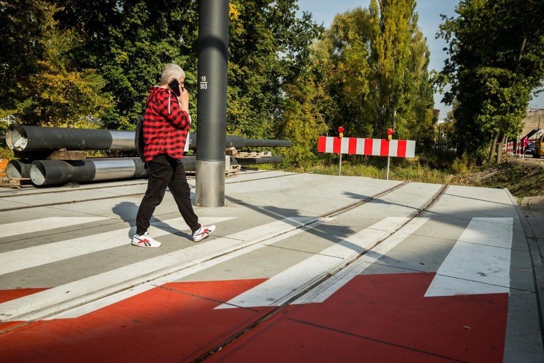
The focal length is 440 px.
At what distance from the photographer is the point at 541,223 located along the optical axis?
23.4ft

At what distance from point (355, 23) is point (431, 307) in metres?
40.8

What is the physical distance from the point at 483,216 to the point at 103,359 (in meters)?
7.00

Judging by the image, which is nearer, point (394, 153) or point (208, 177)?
point (208, 177)

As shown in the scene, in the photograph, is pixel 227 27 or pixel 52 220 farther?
pixel 227 27

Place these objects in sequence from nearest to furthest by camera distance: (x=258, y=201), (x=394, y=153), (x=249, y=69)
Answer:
(x=258, y=201) → (x=394, y=153) → (x=249, y=69)

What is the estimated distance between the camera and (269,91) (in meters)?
30.8

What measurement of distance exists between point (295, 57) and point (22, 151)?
2380 cm

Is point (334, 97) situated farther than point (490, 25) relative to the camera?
Yes

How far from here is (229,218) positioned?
638cm

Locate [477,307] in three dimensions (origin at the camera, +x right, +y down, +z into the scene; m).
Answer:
(1.56, 0.95, 3.30)

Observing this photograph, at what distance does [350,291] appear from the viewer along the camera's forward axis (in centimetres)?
353

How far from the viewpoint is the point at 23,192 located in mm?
7906

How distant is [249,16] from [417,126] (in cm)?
2658

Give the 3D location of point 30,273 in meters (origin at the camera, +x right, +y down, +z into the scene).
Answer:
(-2.00, 0.76, 3.61)

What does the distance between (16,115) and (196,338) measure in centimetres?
2162

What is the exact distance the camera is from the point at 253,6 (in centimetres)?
2348

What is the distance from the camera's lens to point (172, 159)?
4637 mm

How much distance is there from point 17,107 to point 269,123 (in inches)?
638

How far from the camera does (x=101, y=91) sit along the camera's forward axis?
61.6ft

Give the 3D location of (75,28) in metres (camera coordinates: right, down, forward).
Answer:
(-9.14, -7.10, 20.19)

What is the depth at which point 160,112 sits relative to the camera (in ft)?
14.8

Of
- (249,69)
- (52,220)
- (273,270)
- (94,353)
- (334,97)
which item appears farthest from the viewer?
(334,97)
